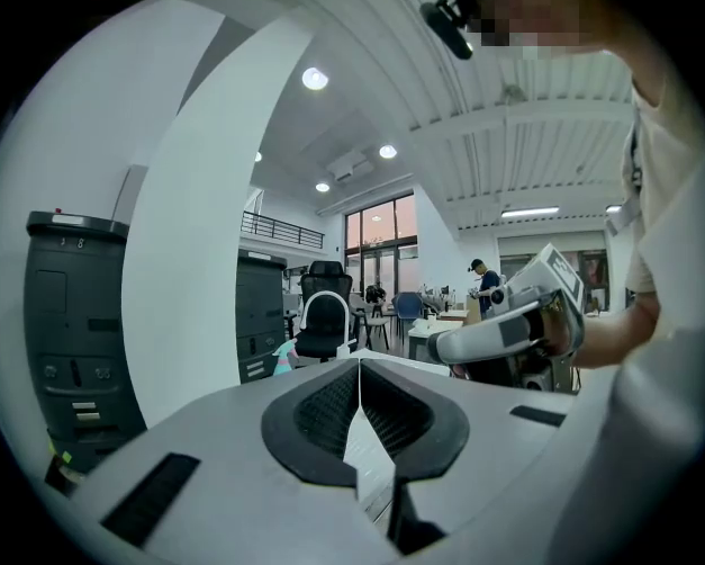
Which of the spot at pixel (304,166) or the spot at pixel (398,198) is the shorter distance from the camera? the spot at pixel (304,166)
Say the depth of the spot at pixel (216,333). 0.26 meters
From the camera's point of view, is the spot at pixel (340,141) or the spot at pixel (485,292) farther away? the spot at pixel (340,141)
